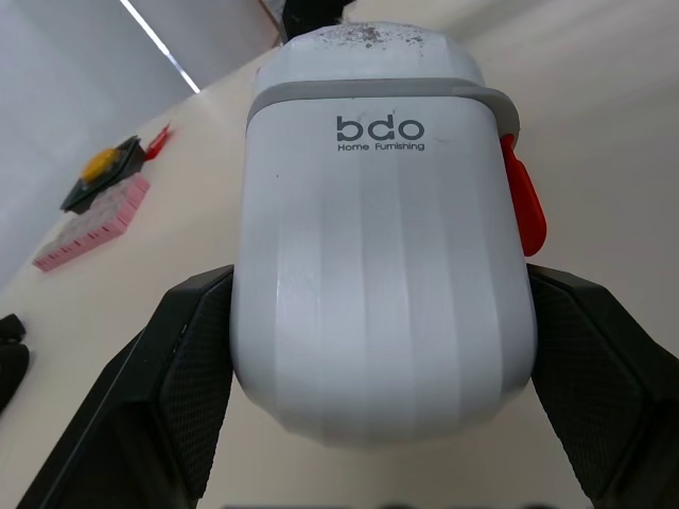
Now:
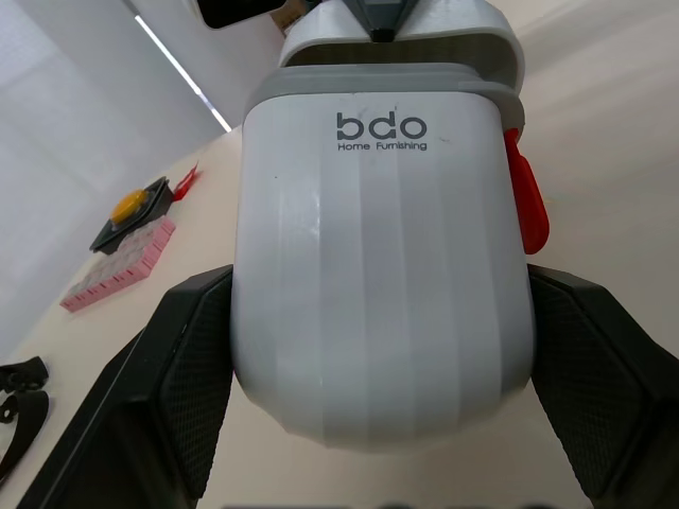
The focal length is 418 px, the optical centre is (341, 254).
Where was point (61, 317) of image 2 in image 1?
[34, 276]
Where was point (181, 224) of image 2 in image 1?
[156, 182]
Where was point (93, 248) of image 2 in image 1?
[64, 208]
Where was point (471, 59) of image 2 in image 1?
moved
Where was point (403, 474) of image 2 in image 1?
hidden
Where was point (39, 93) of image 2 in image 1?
out of view
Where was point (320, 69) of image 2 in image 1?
moved
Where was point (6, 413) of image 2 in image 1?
out of view
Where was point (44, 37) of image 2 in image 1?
out of view
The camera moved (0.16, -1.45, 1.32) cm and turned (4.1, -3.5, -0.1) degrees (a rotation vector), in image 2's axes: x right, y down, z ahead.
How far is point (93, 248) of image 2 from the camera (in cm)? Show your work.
In image 1: (64, 208)
Lens distortion: small
With the camera's turn undone = (64, 208) rotated by (-4.1, 3.5, 0.1) degrees = (101, 239)
Disparity in y = 239 - 248 = -9 px, too small to triangulate
Depth by eye ≈ 54.9 cm
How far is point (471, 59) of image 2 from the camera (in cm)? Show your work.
In image 1: it moved, so can't triangulate
Depth by eye ≈ 10.2 cm
